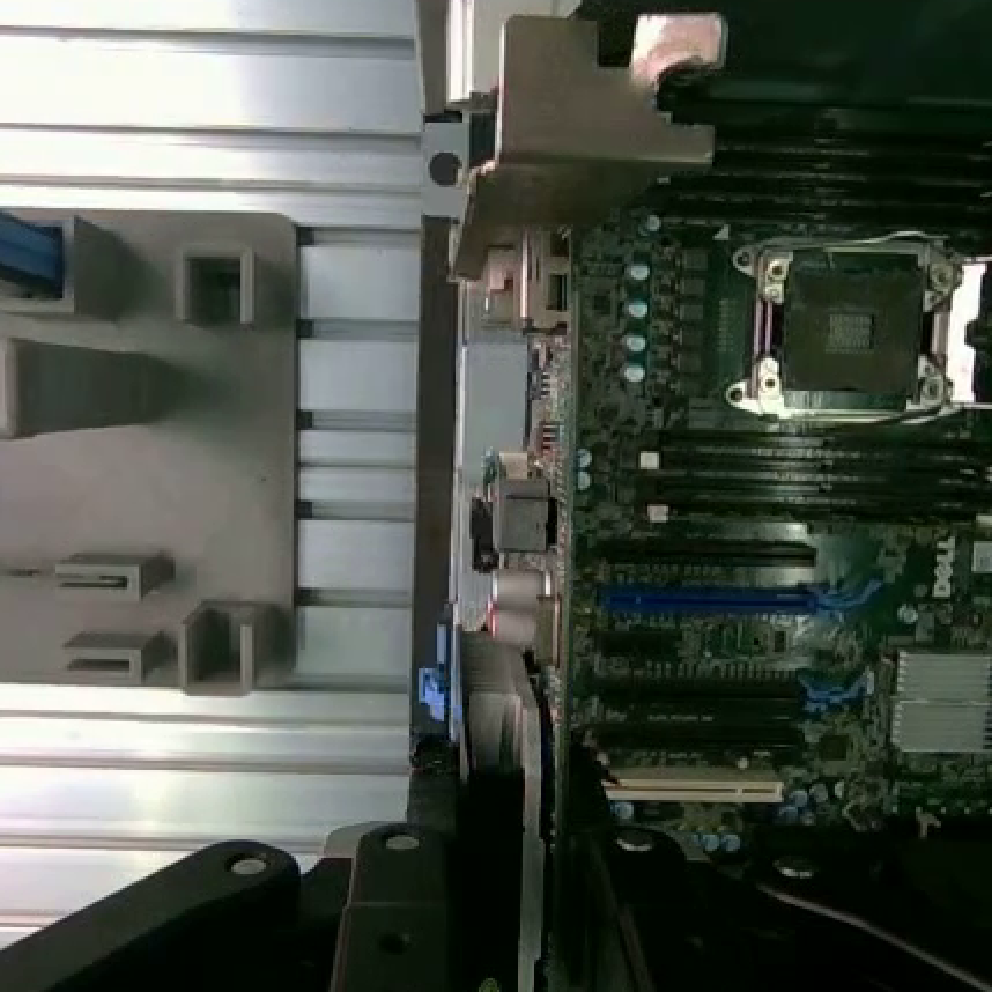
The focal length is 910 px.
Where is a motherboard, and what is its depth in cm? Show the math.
Pixel: (856, 389)
Opposite edges: (847, 826), (875, 122)
Apparent size = sqrt((875 - 847)^2 + (826 - 122)^2) = 705 px
Actual size ≈ 30.3 cm
Depth = focal length * actual size / apparent size = 910 * 30.3 / 705 = 39.1 cm
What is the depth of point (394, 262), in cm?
39.7
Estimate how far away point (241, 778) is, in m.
0.425
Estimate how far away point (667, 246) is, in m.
0.377
